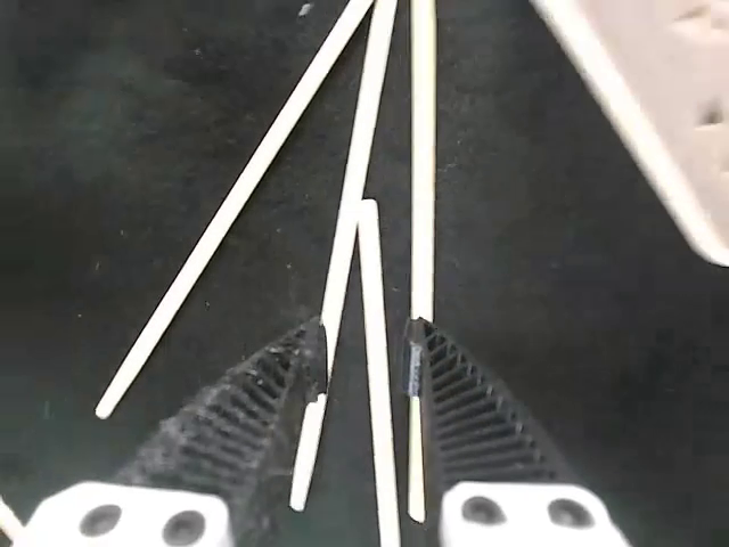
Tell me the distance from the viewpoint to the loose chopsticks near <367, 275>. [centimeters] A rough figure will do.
18 cm
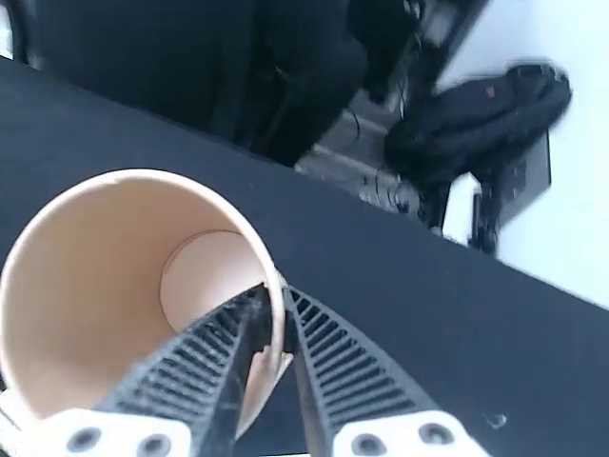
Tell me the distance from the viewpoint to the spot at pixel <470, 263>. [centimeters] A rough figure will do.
45 cm
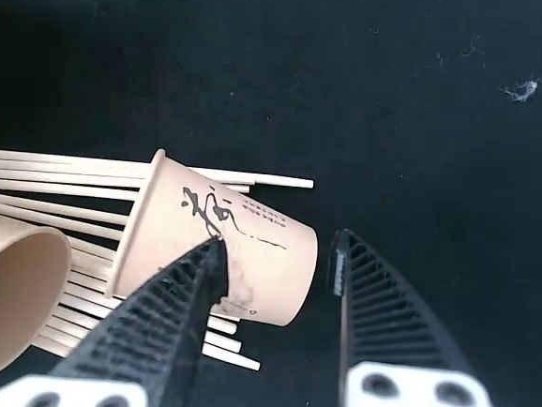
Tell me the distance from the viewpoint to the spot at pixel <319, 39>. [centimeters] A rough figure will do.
27 cm
